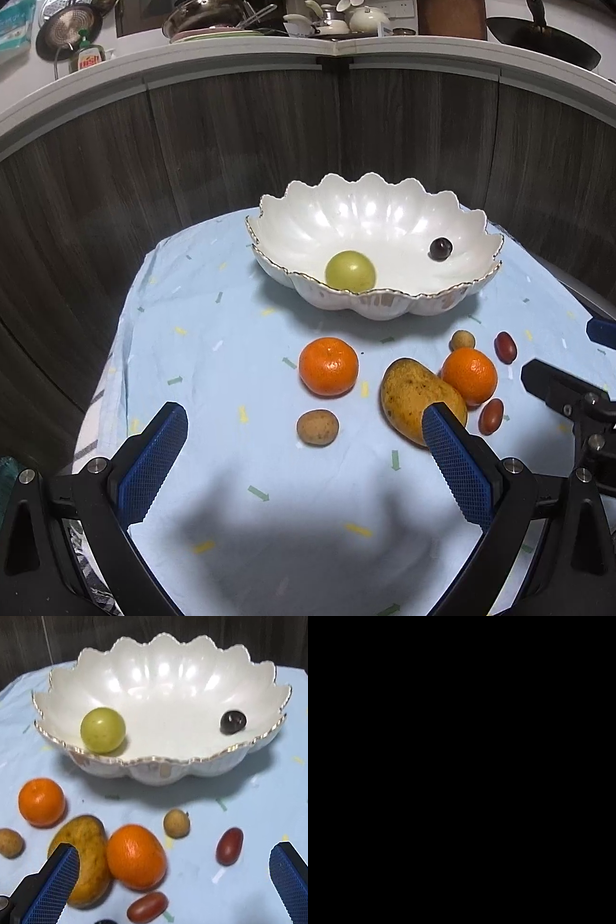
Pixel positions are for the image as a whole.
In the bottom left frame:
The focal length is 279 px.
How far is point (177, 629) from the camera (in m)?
0.617
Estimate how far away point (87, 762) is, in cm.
21.5
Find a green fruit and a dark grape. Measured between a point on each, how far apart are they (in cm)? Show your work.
Green fruit: at (103, 730), depth ≈ 25.6 cm
Dark grape: at (233, 722), depth ≈ 29.5 cm
Offset across the image ≈ 13.2 cm
Depth offset = 29.5 − 25.6 = 3.9 cm
Straight-line distance = √(offset across the image² + depth offset²) = √(13.2² + 3.9²) = 13.8 cm
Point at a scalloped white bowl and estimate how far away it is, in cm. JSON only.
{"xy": [160, 674], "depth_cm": 39.5}
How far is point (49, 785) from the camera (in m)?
0.230
